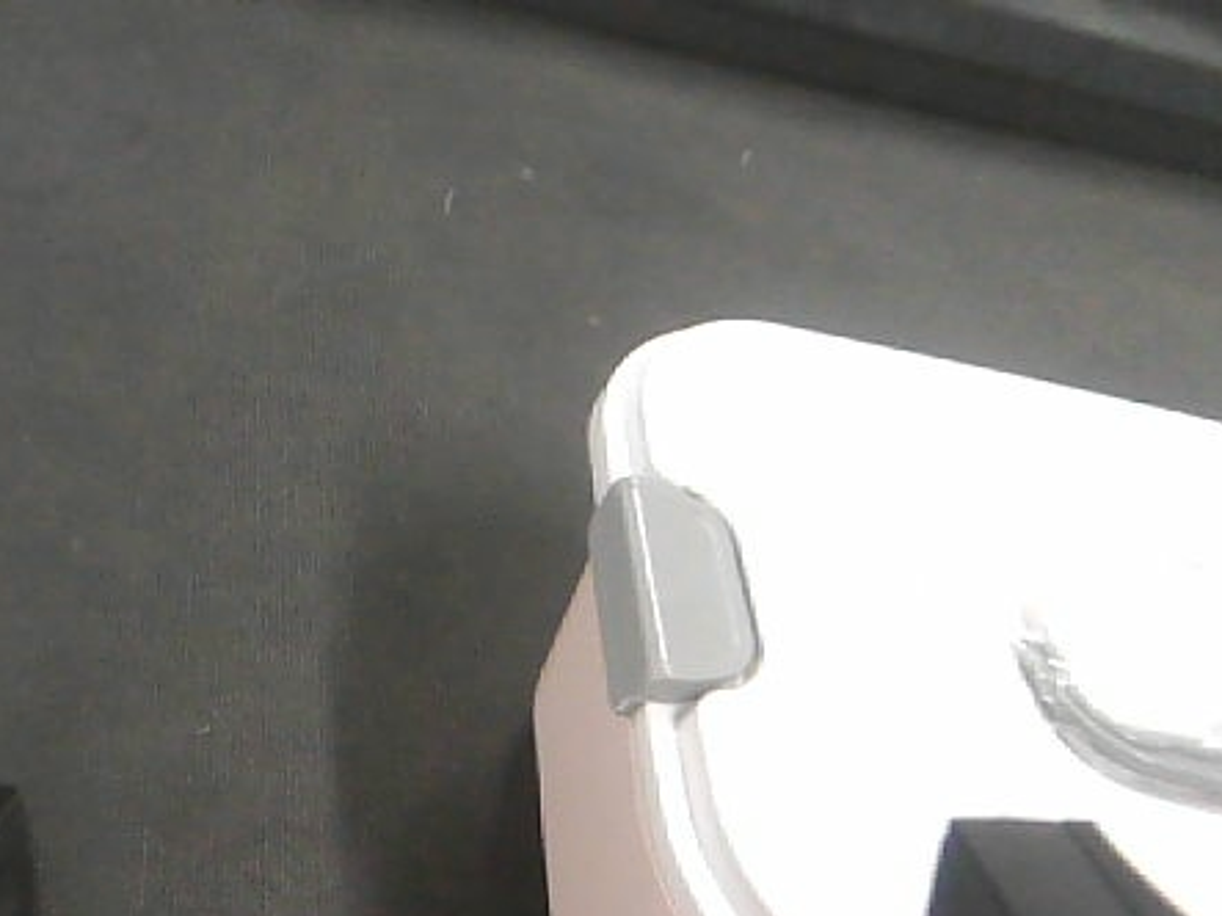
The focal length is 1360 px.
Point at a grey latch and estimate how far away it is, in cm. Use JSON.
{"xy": [671, 591], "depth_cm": 32.2}
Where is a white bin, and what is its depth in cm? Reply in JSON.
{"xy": [848, 525], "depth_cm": 35.4}
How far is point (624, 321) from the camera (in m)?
0.679
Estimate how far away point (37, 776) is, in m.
0.443
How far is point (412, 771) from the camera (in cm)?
47.8
